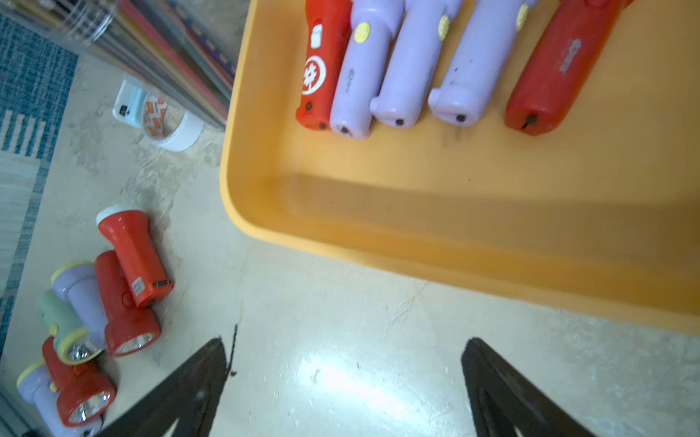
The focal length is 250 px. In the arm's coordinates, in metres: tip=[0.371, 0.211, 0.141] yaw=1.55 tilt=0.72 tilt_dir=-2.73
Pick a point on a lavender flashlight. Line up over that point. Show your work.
Lavender flashlight: at (397, 105)
Going straight down, the gripper lands at: (396, 305)
Gap right in the image ≈ 0.010 m
Gap up in the image ≈ 0.148 m
Image right, in the arm's axes = (cos(yaw), sin(yaw)) = (cos(1.55), sin(1.55)) = (0.021, 1.000)
Image up, in the arm's axes = (-sin(yaw), cos(yaw)) = (-1.000, 0.021)
Move = gap right × image right + gap up × image up = 0.010 × (0.021, 1.000) + 0.148 × (-1.000, 0.021) = (-0.148, 0.013) m
Target = tip + move = (0.371, 0.211) + (-0.148, 0.013) = (0.223, 0.224) m
Distance to move = √((-0.148)² + 0.013²) = 0.149 m
Already lined up (within 0.02 m)? 0.149 ≥ 0.02, so no
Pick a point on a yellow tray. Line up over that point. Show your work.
Yellow tray: at (560, 219)
Going straight down, the gripper lands at: (396, 305)
Gap right in the image ≈ 0.120 m
Gap up in the image ≈ 0.065 m
Image right, in the arm's axes = (cos(yaw), sin(yaw)) = (cos(1.55), sin(1.55)) = (0.021, 1.000)
Image up, in the arm's axes = (-sin(yaw), cos(yaw)) = (-1.000, 0.021)
Move = gap right × image right + gap up × image up = 0.120 × (0.021, 1.000) + 0.065 × (-1.000, 0.021) = (-0.062, 0.121) m
Target = tip + move = (0.371, 0.211) + (-0.062, 0.121) = (0.309, 0.332) m
Distance to move = √((-0.062)² + 0.121²) = 0.136 m
Already lined up (within 0.02 m)? 0.136 ≥ 0.02, so no
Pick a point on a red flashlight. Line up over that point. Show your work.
Red flashlight: at (577, 32)
Going straight down, the gripper lands at: (396, 305)
Gap right in the image ≈ 0.123 m
Gap up in the image ≈ 0.167 m
Image right, in the arm's axes = (cos(yaw), sin(yaw)) = (cos(1.55), sin(1.55)) = (0.021, 1.000)
Image up, in the arm's axes = (-sin(yaw), cos(yaw)) = (-1.000, 0.021)
Move = gap right × image right + gap up × image up = 0.123 × (0.021, 1.000) + 0.167 × (-1.000, 0.021) = (-0.164, 0.127) m
Target = tip + move = (0.371, 0.211) + (-0.164, 0.127) = (0.207, 0.338) m
Distance to move = √((-0.164)² + 0.127²) = 0.207 m
Already lined up (within 0.02 m)? 0.207 ≥ 0.02, so no
